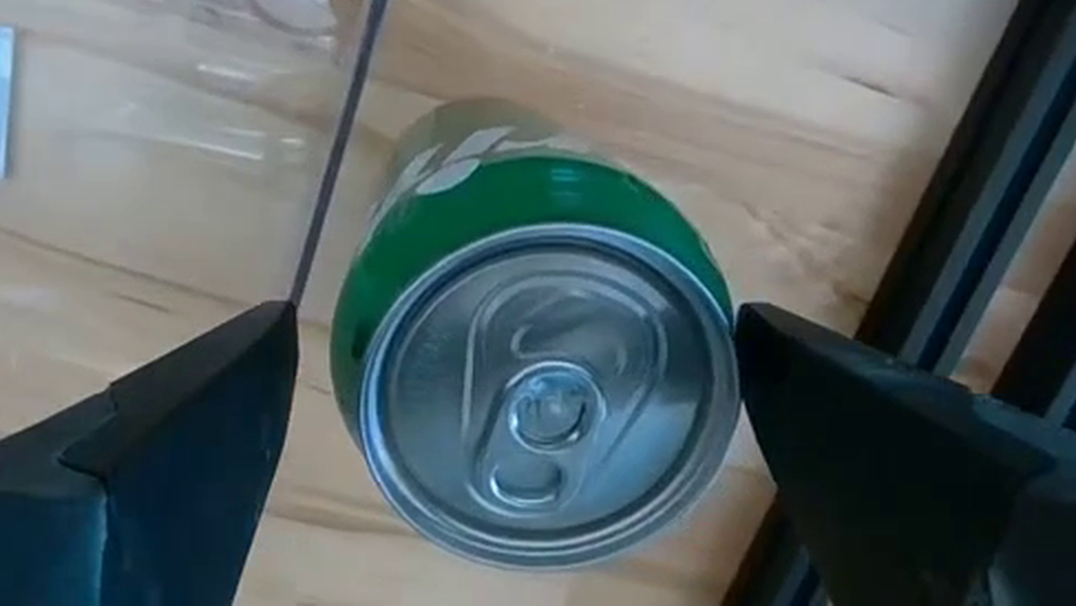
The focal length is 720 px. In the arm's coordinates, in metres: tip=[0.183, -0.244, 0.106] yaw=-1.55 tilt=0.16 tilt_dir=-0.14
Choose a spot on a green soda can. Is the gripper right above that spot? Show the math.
Green soda can: at (538, 361)
Spot straight below the gripper: (519, 335)
Error right in the image ~ 0.002 m
Error up in the image ~ -0.002 m
Image right, in the arm's axes = (cos(yaw), sin(yaw)) = (cos(-1.55), sin(-1.55)) = (0.021, -1.000)
Image up, in the arm's axes = (-sin(yaw), cos(yaw)) = (1.000, 0.021)
Move = error right * image right + error up * image up = 0.002 * (0.021, -1.000) + (-0.002) * (1.000, 0.021) = (-0.002, -0.002) m
Goal = tip + move = (0.183, -0.244) + (-0.002, -0.002) = (0.181, -0.246) m
Distance to move = sqrt((-0.002)**2 + (-0.002)**2) = 0.003 m
Lined up (within 0.02 m)? 0.003 < 0.02, so yes
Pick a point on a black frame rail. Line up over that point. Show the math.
Black frame rail: at (990, 189)
Spot straight below the gripper: (519, 335)
Error right in the image ~ 0.150 m
Error up in the image ~ 0.006 m
Image right, in the arm's axes = (cos(yaw), sin(yaw)) = (cos(-1.55), sin(-1.55)) = (0.021, -1.000)
Image up, in the arm's axes = (-sin(yaw), cos(yaw)) = (1.000, 0.021)
Move = error right * image right + error up * image up = 0.150 * (0.021, -1.000) + 0.006 * (1.000, 0.021) = (0.009, -0.150) m
Goal = tip + move = (0.183, -0.244) + (0.009, -0.150) = (0.192, -0.394) m
Distance to move = sqrt(0.009**2 + (-0.150)**2) = 0.150 m
Lined up before moving (within 0.02 m)? 0.150 >= 0.02, so no
